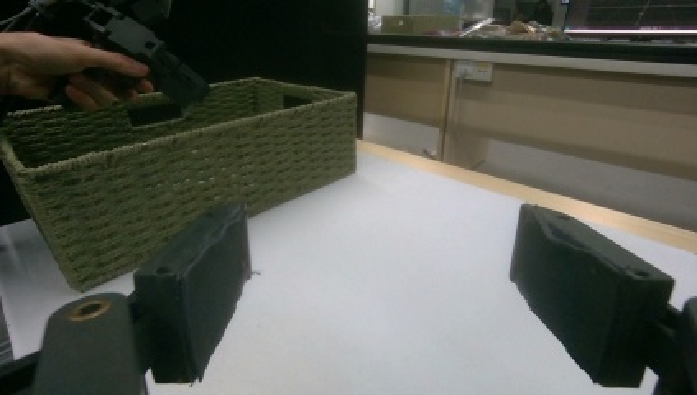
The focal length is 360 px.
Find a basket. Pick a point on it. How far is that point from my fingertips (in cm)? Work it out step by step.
Where the fingertips would meet: pixel (376, 218), depth ≈ 11.2 cm
Basket: pixel (124, 168), depth ≈ 32.6 cm
Forward = object depth - fingertip depth = 32.6 - 11.2 = 21.4 cm
Right of the fingertips ≈ -21.4 cm
Down from the fingertips ≈ -3.3 cm
Straight-line distance = √(forward² + right² + down²) = √(21.4² + (-21.4)² + (-3.3)²) = 30.4 cm
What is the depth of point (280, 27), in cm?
76.2
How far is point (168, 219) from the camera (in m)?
0.369
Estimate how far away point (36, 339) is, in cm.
28.2
